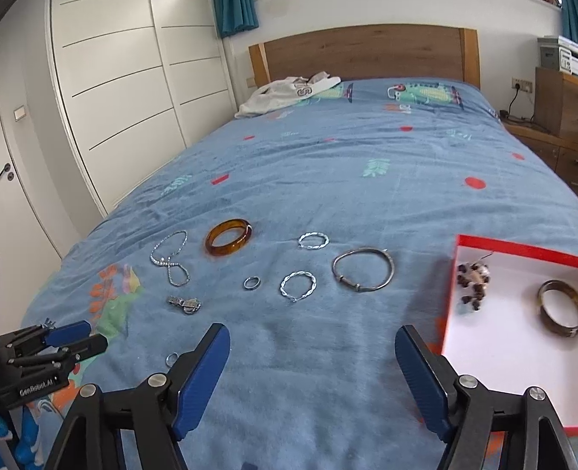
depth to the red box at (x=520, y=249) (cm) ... 21.0
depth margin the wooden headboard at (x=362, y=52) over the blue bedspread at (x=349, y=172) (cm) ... 86.1
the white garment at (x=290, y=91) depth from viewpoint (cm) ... 131.6
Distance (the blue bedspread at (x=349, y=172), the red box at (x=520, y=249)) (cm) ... 34.7
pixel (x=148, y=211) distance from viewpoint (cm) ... 58.3
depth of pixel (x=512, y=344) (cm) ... 16.2
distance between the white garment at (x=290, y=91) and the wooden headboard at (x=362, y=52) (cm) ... 59.6
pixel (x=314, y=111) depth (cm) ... 109.8
